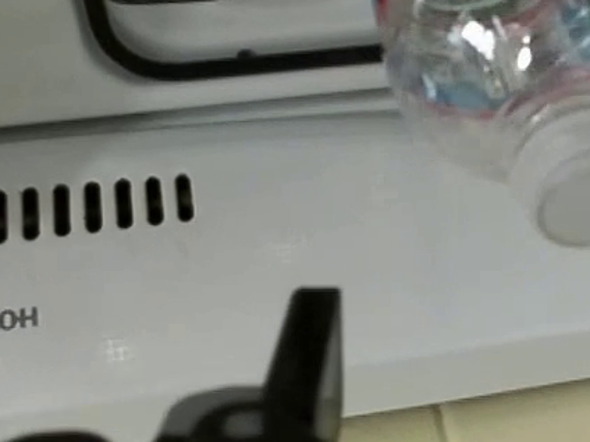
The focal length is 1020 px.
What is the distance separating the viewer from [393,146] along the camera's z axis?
399mm

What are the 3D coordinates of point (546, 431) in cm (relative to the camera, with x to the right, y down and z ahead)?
(9.7, 8.1, 38.5)

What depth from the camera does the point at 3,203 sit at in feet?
1.277

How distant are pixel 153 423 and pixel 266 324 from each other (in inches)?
2.05

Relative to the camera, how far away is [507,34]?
20.6 centimetres

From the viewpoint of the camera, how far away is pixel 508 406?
0.394 metres

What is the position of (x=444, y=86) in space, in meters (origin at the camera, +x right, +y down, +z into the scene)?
(0.032, -0.029, 0.216)

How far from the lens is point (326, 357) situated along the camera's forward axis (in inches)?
5.29

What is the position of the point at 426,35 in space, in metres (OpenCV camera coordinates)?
(0.028, -0.040, 0.216)

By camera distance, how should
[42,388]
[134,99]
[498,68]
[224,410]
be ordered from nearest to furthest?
[224,410] → [498,68] → [42,388] → [134,99]

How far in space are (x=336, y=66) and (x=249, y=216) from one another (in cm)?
6.8

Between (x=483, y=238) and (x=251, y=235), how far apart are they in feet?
0.285

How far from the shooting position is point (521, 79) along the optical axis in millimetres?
205

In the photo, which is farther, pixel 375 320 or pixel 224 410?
pixel 375 320

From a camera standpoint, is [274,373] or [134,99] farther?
[134,99]

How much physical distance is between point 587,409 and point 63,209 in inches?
8.42

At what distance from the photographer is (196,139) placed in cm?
39.9

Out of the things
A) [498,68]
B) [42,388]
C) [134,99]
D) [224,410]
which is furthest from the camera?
[134,99]

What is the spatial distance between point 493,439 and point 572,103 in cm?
21.5

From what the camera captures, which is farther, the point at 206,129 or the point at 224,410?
the point at 206,129

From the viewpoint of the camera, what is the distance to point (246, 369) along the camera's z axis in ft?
1.175

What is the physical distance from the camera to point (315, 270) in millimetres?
374

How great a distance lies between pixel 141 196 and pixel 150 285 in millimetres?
36
